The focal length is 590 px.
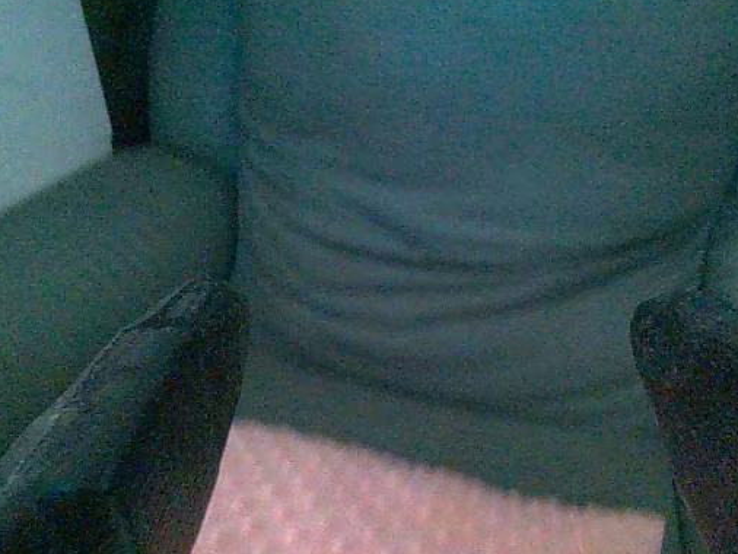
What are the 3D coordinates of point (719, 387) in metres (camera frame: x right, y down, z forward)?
(0.045, 0.014, 0.075)

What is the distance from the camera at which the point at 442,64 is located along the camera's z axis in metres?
0.507

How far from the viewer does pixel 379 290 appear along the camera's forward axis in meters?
0.588

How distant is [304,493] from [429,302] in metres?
0.233

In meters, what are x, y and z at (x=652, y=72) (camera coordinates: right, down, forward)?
(0.231, -0.167, 0.473)

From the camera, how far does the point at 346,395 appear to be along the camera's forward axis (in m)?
0.604

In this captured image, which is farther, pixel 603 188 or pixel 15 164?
pixel 15 164

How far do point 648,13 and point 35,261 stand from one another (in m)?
0.574

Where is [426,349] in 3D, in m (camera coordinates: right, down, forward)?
(0.057, 0.071, 0.582)

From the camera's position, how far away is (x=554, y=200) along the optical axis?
1.718ft

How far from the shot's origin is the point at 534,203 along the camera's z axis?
1.731 feet

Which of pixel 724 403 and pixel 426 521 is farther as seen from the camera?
pixel 426 521

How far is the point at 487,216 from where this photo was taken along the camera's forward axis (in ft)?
1.775

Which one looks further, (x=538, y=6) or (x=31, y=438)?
(x=538, y=6)

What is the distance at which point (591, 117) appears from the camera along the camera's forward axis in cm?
49.2

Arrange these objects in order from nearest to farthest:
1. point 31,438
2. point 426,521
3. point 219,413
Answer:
point 31,438 → point 219,413 → point 426,521

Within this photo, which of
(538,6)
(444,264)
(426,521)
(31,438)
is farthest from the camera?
(444,264)

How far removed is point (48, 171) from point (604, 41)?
0.581 meters

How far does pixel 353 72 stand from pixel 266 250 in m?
0.210

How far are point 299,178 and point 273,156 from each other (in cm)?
4.2

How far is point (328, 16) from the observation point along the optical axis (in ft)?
1.762

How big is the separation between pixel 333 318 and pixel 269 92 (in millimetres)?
238

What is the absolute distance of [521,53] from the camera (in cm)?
48.5
